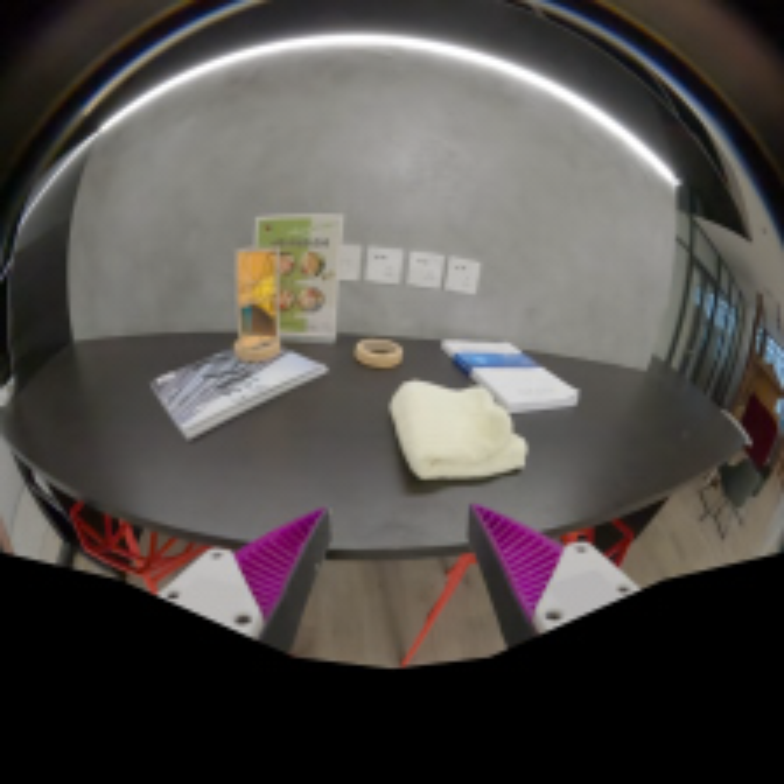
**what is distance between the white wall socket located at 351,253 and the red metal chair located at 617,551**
~1000 mm

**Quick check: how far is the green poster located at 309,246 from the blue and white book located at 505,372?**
~520 mm

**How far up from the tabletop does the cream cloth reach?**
~50 mm

